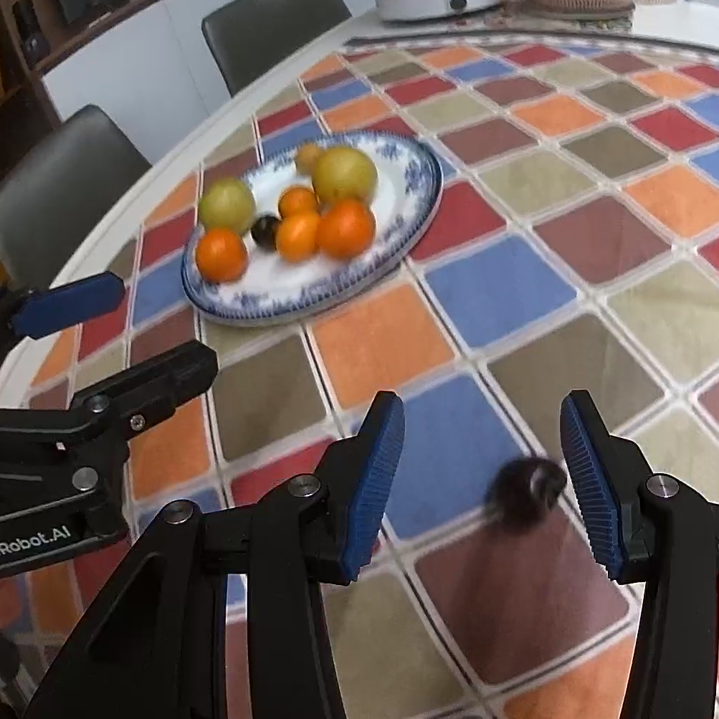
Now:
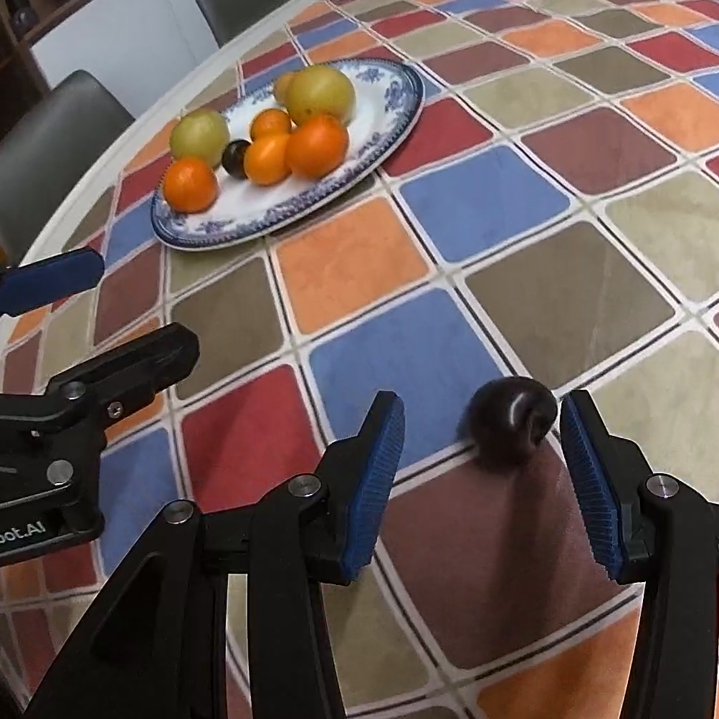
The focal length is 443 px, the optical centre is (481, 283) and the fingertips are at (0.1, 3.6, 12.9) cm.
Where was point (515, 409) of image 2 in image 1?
[534, 483]
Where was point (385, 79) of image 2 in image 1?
[403, 157]
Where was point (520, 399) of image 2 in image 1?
[537, 475]
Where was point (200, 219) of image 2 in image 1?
[233, 290]
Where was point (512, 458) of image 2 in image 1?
[530, 521]
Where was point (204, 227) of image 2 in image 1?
[239, 300]
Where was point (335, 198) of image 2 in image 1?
[367, 285]
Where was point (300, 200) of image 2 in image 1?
[333, 282]
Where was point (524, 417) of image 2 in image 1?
[541, 489]
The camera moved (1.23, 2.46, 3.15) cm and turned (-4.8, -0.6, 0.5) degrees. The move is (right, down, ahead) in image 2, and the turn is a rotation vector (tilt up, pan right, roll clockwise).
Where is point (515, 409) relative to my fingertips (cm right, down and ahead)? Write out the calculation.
Same point in image 1: (534, 483)
Lens distortion: too large to triangulate
Depth: about 13.2 cm
Right of the camera = (x - centre x) * depth / focal length = (515 - 481) * 13.2 / 443 = 1.0 cm
Down from the camera = (y - centre y) * depth / focal length = (409 - 283) * 13.2 / 443 = 3.8 cm
From the fingertips = (right, down, depth) - fingertips = (1.0, 3.8, 13.2) - (0.1, 3.6, 12.9) = (0.9, 0.2, 0.3) cm
Is that point where the fingertips would close? yes
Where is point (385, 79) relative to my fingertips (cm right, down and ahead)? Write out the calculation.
Same point in image 1: (403, 157)
Lens distortion: too large to triangulate
Depth: about 30.3 cm
Right of the camera: about -7.3 cm
Down from the camera: about -15.4 cm
From the fingertips = (right, down, depth) - fingertips = (-7.3, -15.4, 30.3) - (0.1, 3.6, 12.9) = (-7.4, -19.0, 17.4) cm
Is that point where the fingertips would close? no
